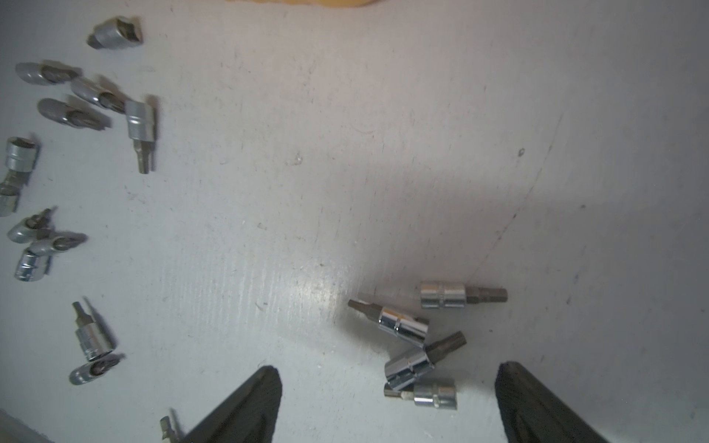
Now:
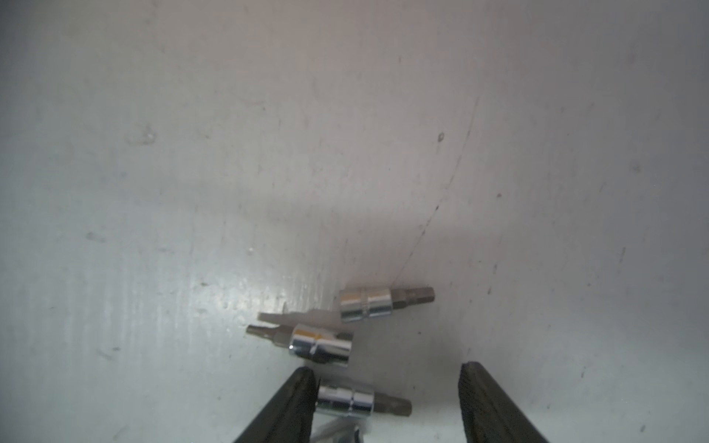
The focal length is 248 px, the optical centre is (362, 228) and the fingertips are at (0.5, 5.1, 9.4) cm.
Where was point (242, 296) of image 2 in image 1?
[346, 277]
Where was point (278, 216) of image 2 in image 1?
[377, 217]
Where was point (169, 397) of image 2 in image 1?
[292, 344]
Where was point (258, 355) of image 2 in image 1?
[354, 324]
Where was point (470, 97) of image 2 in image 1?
[553, 115]
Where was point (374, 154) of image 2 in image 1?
[457, 168]
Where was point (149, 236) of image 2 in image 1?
[291, 227]
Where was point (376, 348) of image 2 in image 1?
[449, 335]
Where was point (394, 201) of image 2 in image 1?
[473, 207]
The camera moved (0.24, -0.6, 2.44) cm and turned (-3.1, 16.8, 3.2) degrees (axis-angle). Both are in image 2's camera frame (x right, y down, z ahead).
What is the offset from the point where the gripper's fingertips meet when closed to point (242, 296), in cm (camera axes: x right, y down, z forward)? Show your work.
In image 1: (346, 277)
Lens distortion: small
Corrected for the turn = (346, 277) rotated by (3.1, -16.8, -3.2) degrees = (273, 269)
Parallax in x = 273 - 242 = 31 px
Pixels from centre = 273 - 362 = -89 px
Depth = (focal length * move right - pixels from centre * move ahead) / parallax = (248 * 0.24 - (-89) * 2.44) / 31 = (59.52 - (-217.16)) / 31 = 276.68 / 31 = 8.9 cm
Right of the camera ≈ -4.4 cm
Down from the camera ≈ 2.3 cm
Offset = (right, down, depth) - fingertips = (-4.4, 2.3, 8.9) - (0.5, 5.1, 9.4) = (-4.9, -2.8, -0.5) cm
Between the fingers? no
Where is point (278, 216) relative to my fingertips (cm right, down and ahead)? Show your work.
In image 1: (377, 217)
Lens distortion: small
Corrected for the turn = (377, 217) rotated by (3.1, -16.8, -3.2) degrees = (302, 204)
Parallax in x = 302 - 278 = 24 px
Pixels from centre = 302 - 362 = -60 px
Depth = (focal length * move right - pixels from centre * move ahead) / parallax = (248 * 0.24 - (-60) * 2.44) / 24 = (59.52 - (-146.4)) / 24 = 205.92 / 24 = 8.6 cm
Right of the camera = (x - centre x) * depth / focal length = (278 - 362) * 8.6 / 248 = -2.9 cm
Down from the camera = (y - centre y) * depth / focal length = (216 - 228) * 8.6 / 248 = -0.4 cm
Offset = (right, down, depth) - fingertips = (-2.9, -0.4, 8.6) - (0.5, 5.1, 9.4) = (-3.4, -5.5, -0.8) cm
Between the fingers? no
